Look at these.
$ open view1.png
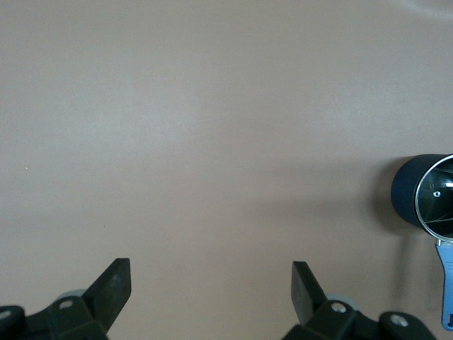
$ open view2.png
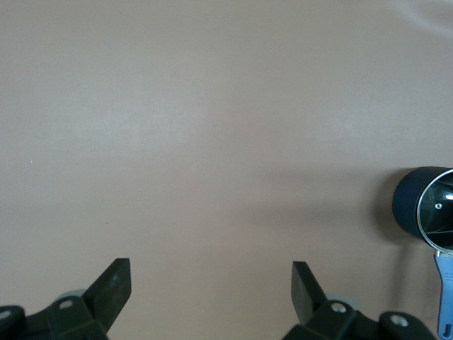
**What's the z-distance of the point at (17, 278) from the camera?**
61.3 centimetres

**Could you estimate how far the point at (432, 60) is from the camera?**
57.5 centimetres

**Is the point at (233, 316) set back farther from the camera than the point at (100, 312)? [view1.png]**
yes

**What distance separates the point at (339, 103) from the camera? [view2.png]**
58.2 centimetres

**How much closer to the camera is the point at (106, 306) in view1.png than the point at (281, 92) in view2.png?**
45.7 centimetres

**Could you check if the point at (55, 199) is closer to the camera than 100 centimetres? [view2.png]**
yes

